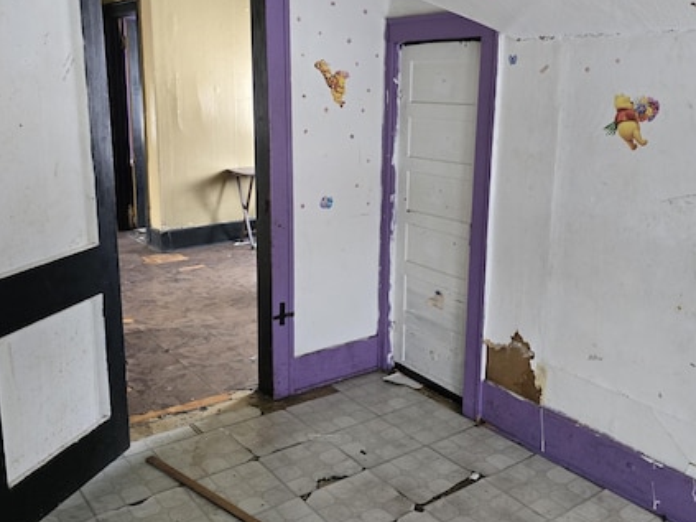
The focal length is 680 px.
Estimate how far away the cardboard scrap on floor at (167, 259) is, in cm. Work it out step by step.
Edges: (143, 261), (186, 256)
Real size ≈ 36.3 cm
Size in the image = √((186 − 143)² + (261 − 256)²) = 43 px
Distance = focal length × real size ÷ size in the image = 680 × 36.3 ÷ 43 = 574.0 cm
